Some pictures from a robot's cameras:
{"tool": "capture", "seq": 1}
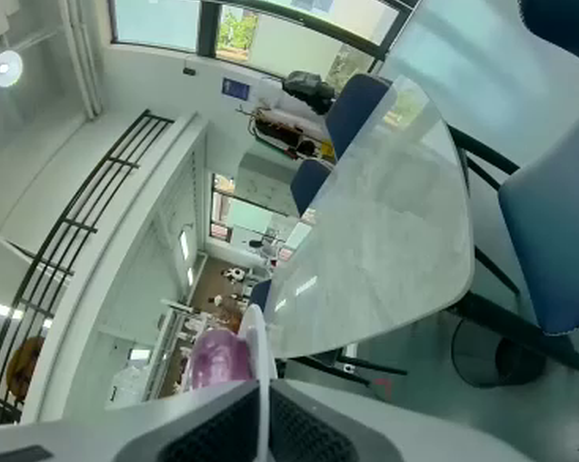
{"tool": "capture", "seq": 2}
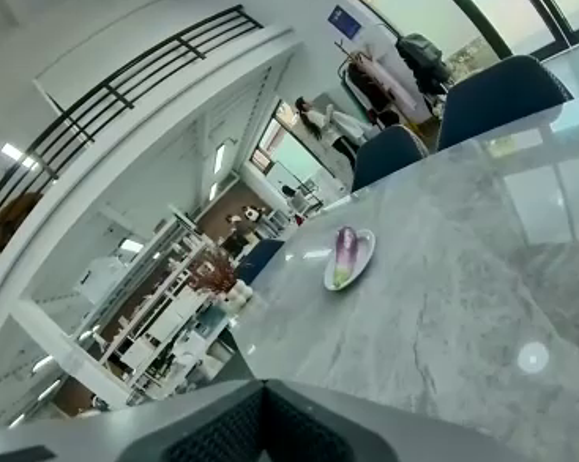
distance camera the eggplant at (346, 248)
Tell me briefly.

Somewhere near 0.46 metres.

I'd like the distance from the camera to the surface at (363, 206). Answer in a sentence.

The surface at (363, 206) sits about 0.69 metres away.

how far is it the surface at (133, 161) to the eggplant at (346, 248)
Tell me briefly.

roughly 2.64 metres

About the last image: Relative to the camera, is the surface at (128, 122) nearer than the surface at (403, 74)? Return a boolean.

true

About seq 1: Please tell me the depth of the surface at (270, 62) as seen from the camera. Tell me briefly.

About 3.25 metres.

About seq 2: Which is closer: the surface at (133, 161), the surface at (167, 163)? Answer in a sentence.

I'd say the surface at (133, 161).

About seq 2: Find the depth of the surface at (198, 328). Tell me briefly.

2.39 metres or so.

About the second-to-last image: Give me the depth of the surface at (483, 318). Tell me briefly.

Roughly 0.27 metres.

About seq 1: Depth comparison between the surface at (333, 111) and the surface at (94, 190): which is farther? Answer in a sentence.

The surface at (94, 190) is farther.

